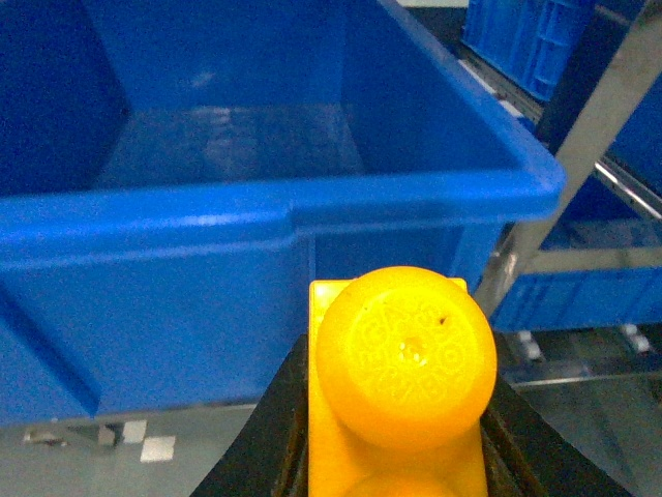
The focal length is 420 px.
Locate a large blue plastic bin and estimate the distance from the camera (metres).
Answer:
(279, 223), 0.149 metres

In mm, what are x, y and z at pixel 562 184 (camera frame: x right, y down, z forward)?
(93, -31, 172)

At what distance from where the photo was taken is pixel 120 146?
1.683ft

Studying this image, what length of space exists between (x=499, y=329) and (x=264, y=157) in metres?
0.553

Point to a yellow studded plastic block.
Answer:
(397, 399)

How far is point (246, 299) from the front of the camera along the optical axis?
19.0 cm

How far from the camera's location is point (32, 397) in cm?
23.0

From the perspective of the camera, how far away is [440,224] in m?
0.165

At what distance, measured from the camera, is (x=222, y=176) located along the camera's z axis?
47.3 centimetres

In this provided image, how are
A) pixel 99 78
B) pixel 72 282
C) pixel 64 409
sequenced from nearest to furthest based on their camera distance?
pixel 72 282 → pixel 64 409 → pixel 99 78

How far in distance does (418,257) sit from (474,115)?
0.284 ft

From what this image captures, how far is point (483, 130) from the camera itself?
0.208 metres

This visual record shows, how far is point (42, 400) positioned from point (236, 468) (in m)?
0.233

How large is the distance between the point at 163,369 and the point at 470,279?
172 millimetres

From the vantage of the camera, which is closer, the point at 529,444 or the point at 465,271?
the point at 529,444

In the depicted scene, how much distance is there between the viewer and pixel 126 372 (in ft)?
0.757

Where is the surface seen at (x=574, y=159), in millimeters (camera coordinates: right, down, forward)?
(174, -74, 304)

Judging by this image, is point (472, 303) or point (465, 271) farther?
point (465, 271)

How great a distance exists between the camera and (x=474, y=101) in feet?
0.739
